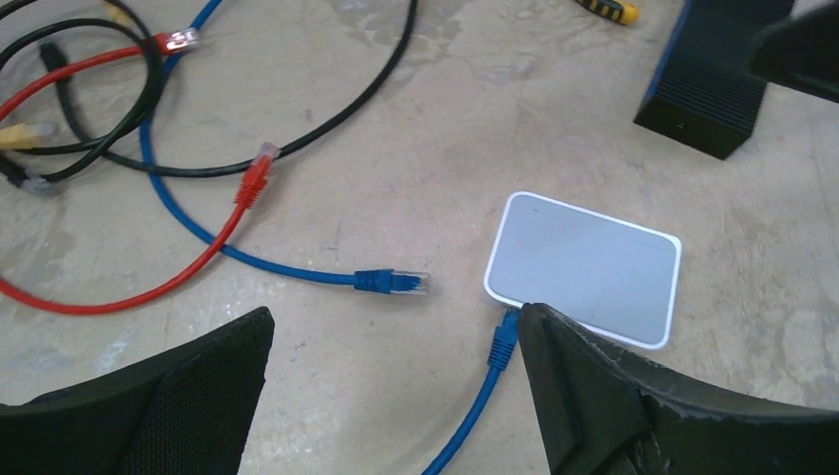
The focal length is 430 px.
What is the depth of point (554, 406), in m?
0.114
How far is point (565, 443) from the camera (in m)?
0.104
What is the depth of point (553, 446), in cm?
11.3
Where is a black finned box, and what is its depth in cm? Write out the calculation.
Location: (703, 98)
Edges: (669, 42), (765, 83)
Span in the image = √((765 − 669)² + (83 − 42)²) = 104 px
True span ≈ 6.7 cm
Depth = focal length × true span / span in the image = 430 × 6.7 / 104 = 27.7 cm
